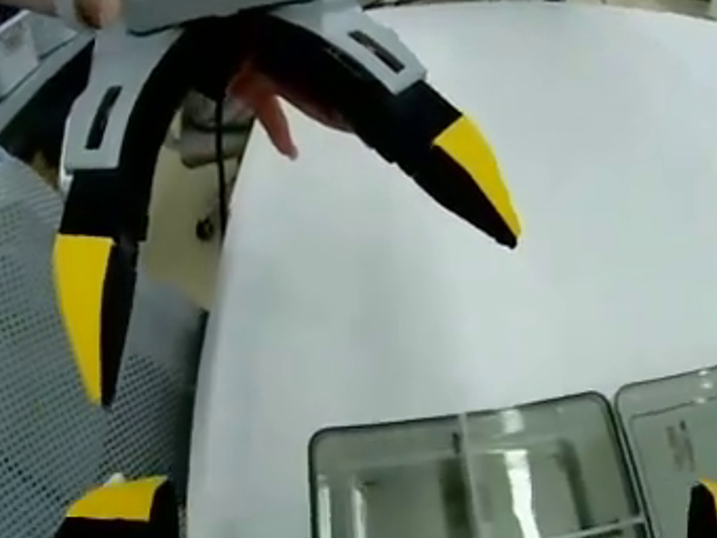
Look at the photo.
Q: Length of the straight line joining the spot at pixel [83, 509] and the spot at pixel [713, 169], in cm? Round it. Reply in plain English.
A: Straight-line distance, the spot at pixel [83, 509] to the spot at pixel [713, 169]: 44 centimetres.
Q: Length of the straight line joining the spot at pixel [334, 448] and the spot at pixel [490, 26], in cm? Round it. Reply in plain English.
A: Straight-line distance, the spot at pixel [334, 448] to the spot at pixel [490, 26]: 56 centimetres.
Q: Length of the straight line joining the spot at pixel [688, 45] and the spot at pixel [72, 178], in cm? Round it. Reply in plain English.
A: Straight-line distance, the spot at pixel [688, 45] to the spot at pixel [72, 178]: 72 centimetres.
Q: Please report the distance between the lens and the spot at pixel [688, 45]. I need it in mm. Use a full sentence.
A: From the lens, the spot at pixel [688, 45] is about 460 millimetres away.
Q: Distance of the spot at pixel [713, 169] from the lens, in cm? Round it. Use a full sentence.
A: From the lens, the spot at pixel [713, 169] is about 29 centimetres away.
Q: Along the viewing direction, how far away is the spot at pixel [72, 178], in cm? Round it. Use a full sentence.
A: The distance between the lens and the spot at pixel [72, 178] is 11 centimetres.
